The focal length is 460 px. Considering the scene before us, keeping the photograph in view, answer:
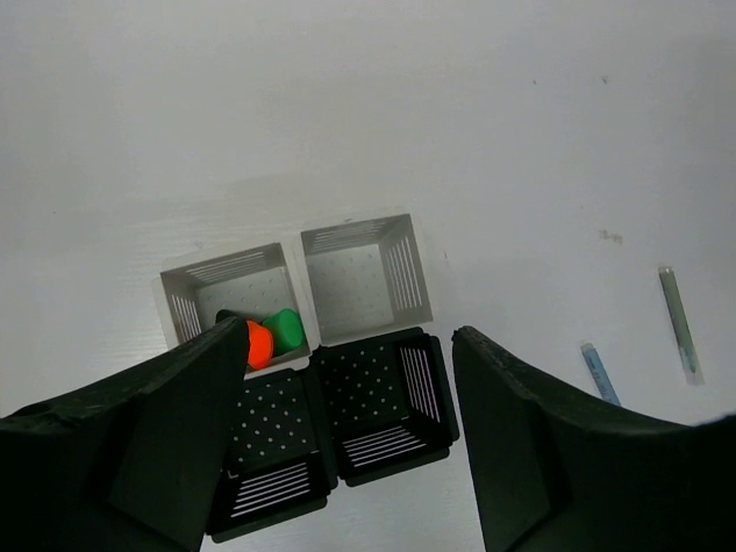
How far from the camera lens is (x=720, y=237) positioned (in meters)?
0.47

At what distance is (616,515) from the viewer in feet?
0.18

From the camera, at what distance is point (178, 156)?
0.39m

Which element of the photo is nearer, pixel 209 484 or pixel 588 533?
pixel 588 533

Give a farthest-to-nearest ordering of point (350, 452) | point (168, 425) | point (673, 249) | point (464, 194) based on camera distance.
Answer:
point (673, 249)
point (464, 194)
point (350, 452)
point (168, 425)

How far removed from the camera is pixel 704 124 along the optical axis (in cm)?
49.1

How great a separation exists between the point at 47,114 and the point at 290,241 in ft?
0.84

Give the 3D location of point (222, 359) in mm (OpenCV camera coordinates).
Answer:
(-40, 23, 125)

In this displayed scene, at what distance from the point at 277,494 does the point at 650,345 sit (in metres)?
0.38

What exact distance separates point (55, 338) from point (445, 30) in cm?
44.4

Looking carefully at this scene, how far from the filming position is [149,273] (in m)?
0.37

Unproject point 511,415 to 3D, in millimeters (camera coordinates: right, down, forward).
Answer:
(28, 27, 88)

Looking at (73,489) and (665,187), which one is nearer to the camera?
(73,489)

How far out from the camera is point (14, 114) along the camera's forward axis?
0.37 meters

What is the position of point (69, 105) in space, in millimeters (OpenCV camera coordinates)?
(-249, -142, 377)

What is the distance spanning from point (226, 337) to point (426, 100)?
0.37 metres

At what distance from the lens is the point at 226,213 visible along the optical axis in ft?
1.27

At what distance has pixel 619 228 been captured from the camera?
455mm

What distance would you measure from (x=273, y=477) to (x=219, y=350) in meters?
0.25

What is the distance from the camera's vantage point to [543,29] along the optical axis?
47.0 cm

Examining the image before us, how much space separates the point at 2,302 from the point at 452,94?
425 mm

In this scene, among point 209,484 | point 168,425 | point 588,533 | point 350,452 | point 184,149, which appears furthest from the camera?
point 184,149

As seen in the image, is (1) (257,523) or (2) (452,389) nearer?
(1) (257,523)
